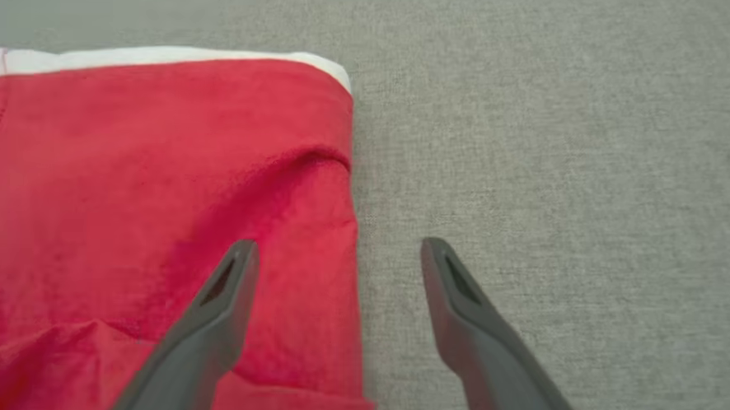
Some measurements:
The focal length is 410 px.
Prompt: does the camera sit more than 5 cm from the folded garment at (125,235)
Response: yes

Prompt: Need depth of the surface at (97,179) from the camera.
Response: 12.7 cm

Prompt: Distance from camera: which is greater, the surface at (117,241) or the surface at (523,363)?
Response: the surface at (117,241)

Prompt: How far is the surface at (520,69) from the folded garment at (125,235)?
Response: 17.6 cm

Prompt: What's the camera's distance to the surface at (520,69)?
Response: 19.2 cm

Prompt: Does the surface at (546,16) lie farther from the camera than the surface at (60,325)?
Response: yes

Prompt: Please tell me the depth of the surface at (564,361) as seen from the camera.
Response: 12.7 cm

